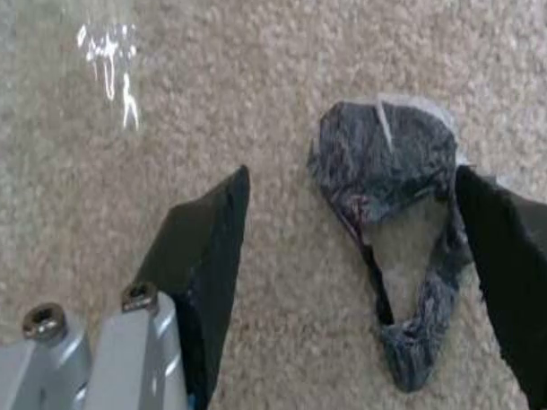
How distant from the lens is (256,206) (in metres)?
0.135

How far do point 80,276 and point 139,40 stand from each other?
6.1 centimetres

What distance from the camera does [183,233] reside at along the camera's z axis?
0.093 meters

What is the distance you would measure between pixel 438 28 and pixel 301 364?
0.093 m

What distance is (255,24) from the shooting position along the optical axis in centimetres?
14.9

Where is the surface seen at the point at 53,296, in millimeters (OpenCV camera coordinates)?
(-64, 20, 136)

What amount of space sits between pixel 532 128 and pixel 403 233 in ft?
0.162

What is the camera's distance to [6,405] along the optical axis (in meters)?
0.064

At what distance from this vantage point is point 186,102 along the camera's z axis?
145mm

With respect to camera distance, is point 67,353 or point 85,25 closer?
point 67,353

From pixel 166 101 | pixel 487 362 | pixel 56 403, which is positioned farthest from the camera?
pixel 166 101

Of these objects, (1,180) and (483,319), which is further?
(1,180)

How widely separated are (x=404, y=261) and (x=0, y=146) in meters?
0.130

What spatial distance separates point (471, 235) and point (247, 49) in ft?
0.275

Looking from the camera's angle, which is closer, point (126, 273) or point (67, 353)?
point (67, 353)

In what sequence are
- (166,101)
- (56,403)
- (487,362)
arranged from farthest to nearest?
1. (166,101)
2. (487,362)
3. (56,403)

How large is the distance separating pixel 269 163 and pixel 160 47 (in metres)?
0.049

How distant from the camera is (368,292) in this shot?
0.125 meters

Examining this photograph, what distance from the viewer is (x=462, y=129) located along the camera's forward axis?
133 millimetres

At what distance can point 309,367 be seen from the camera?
0.404ft

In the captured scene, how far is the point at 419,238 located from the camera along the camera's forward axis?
0.127 meters

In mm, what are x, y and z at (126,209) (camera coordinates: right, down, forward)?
(-44, 1, 140)

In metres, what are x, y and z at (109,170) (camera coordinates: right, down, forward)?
(-0.051, -0.008, 0.143)
